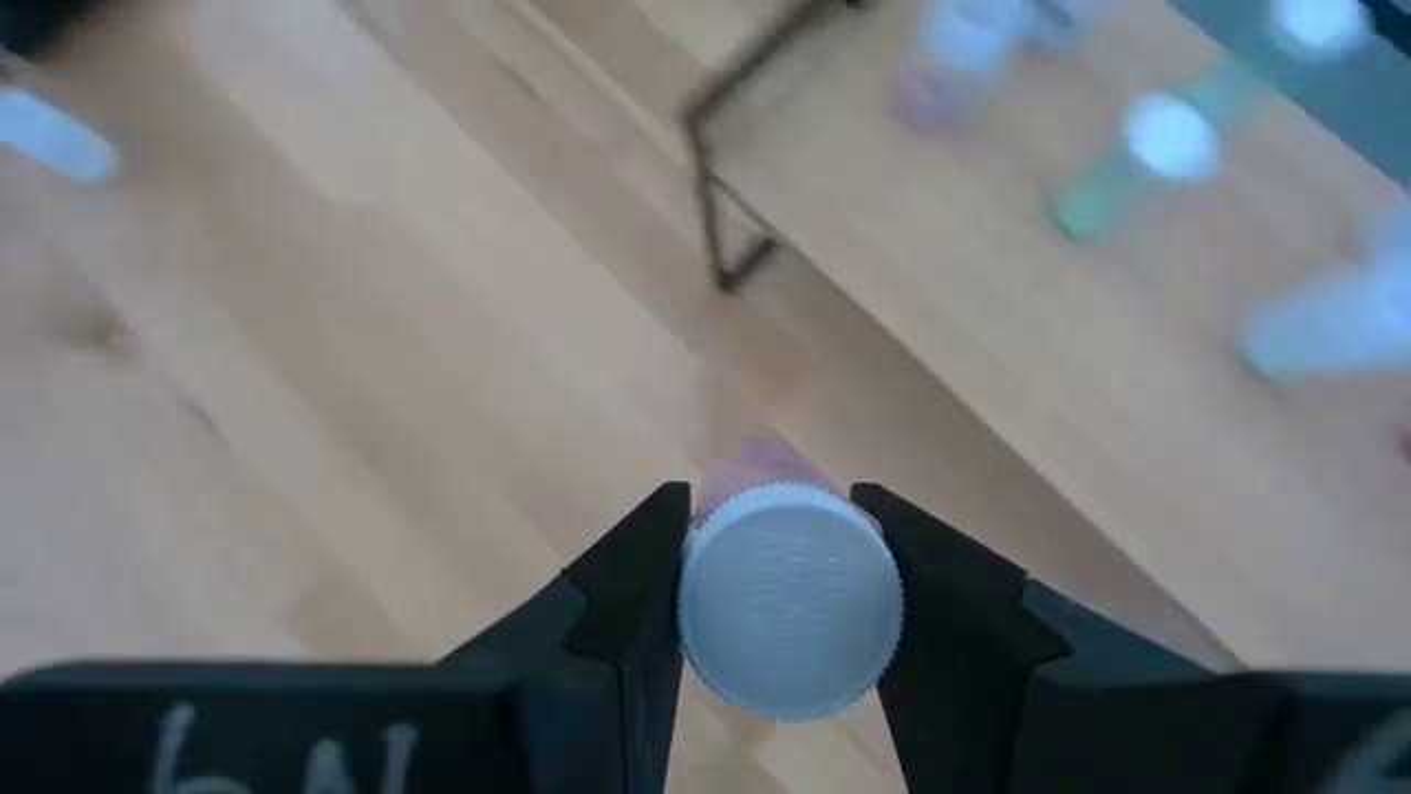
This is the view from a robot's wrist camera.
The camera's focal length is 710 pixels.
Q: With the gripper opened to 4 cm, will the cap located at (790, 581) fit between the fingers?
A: yes
